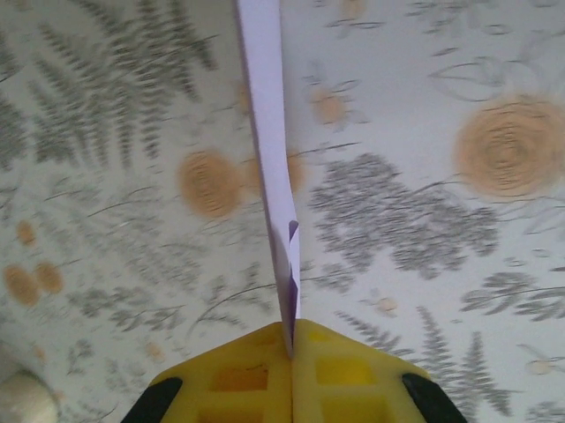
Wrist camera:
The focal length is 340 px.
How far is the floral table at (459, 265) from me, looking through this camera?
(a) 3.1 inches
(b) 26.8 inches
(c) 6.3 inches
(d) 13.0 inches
(c) 6.3 inches
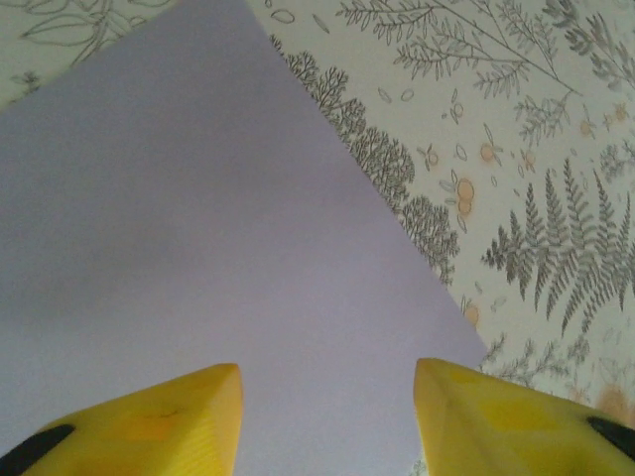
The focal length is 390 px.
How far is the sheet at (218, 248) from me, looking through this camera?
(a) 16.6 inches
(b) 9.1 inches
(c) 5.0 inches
(c) 5.0 inches
